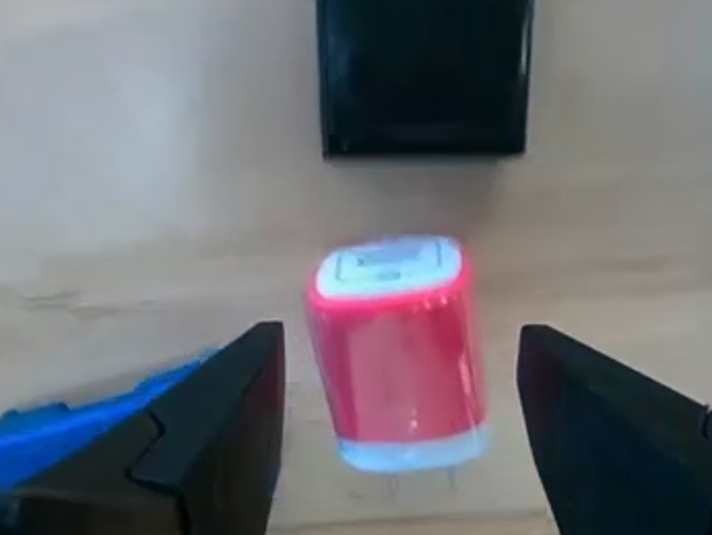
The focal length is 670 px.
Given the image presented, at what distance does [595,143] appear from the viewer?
123 millimetres

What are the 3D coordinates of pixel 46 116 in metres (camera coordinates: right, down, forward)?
(-0.062, -0.030, 0.130)

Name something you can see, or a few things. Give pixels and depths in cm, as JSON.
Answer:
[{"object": "small pink block", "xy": [395, 356], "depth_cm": 11.3}]

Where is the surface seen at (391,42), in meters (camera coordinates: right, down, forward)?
(0.006, -0.036, 0.107)

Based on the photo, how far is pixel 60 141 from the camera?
0.432ft

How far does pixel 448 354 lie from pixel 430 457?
0.064ft

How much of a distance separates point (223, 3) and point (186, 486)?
90mm

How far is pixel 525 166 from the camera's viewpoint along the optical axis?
0.414 ft

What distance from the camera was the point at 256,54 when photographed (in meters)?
0.12

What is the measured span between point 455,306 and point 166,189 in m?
0.06

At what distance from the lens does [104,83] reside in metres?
0.13

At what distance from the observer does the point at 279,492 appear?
0.16 meters

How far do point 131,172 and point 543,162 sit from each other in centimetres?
8.1

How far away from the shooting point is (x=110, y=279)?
0.467ft

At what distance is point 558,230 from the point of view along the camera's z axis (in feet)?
0.43

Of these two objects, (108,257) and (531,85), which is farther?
(108,257)

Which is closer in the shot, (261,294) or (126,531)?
(126,531)

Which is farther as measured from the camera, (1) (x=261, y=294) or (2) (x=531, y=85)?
(1) (x=261, y=294)
